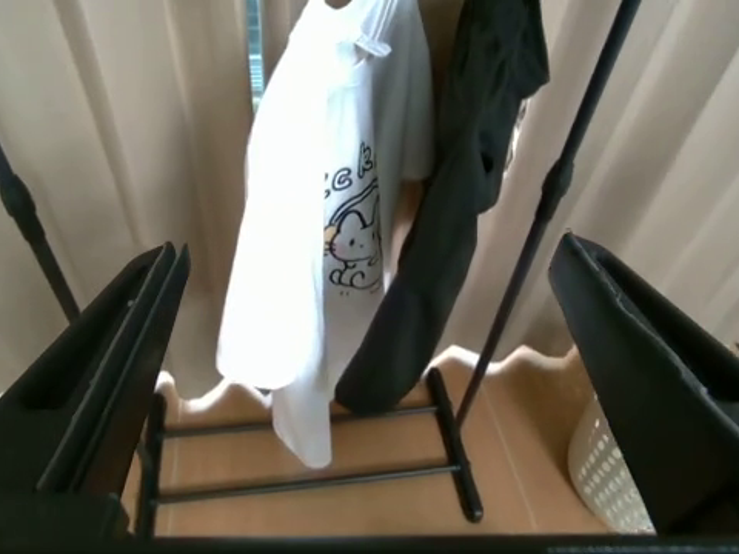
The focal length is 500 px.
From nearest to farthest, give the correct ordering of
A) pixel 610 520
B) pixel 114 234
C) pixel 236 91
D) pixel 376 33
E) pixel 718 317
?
1. pixel 376 33
2. pixel 236 91
3. pixel 114 234
4. pixel 610 520
5. pixel 718 317

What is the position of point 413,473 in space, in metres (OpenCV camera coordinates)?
(0.108, 0.485, 1.252)

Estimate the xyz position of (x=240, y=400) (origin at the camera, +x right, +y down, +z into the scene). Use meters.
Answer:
(-0.362, 0.348, 1.393)

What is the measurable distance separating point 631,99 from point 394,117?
50.8cm

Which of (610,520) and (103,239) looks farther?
(610,520)

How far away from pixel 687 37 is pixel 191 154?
2.693 ft

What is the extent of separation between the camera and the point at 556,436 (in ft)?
4.40

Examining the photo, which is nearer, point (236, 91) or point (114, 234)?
point (236, 91)

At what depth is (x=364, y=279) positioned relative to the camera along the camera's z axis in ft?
2.51

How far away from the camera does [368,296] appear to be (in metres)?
0.80

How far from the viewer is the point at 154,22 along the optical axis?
0.68 metres

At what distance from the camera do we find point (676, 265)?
4.145 ft

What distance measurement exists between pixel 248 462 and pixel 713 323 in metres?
1.33

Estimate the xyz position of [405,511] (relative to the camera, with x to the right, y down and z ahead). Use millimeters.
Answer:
(86, 561, 1207)

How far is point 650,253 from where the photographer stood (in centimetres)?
121.1

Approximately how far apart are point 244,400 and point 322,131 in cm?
107.4

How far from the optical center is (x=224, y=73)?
73.0 centimetres

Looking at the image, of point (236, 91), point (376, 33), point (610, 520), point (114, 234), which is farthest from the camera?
point (610, 520)

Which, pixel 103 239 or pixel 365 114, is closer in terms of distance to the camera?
pixel 365 114

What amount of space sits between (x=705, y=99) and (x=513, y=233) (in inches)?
16.23

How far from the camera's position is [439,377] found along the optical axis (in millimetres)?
1415

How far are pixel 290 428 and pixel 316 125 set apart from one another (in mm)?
486

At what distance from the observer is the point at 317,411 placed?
29.44 inches
